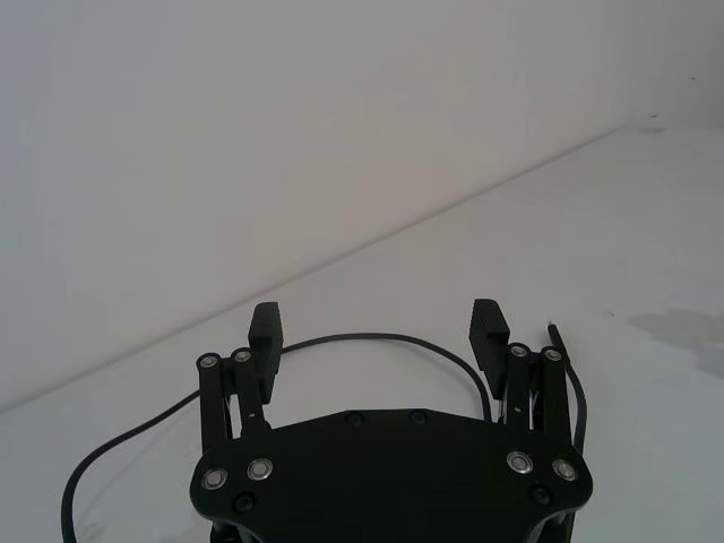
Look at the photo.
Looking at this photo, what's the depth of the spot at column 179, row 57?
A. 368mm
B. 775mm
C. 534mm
A
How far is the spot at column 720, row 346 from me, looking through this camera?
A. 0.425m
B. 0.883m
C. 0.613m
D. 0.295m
D
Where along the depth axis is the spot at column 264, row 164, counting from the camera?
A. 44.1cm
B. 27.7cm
A
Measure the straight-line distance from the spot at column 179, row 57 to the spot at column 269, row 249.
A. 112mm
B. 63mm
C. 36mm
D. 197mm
D
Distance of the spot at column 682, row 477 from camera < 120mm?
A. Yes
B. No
B
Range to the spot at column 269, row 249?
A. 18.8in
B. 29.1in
A
